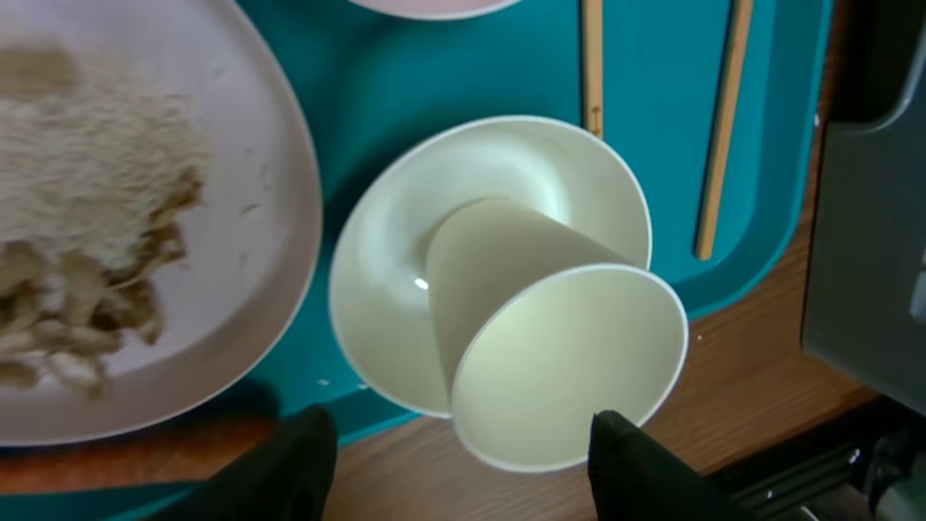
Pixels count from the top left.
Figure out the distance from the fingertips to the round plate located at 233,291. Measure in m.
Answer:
approximately 0.130 m
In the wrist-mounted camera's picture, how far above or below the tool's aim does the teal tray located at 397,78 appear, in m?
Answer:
up by 0.057 m
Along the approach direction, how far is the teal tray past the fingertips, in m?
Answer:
approximately 0.115 m
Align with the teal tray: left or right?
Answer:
left
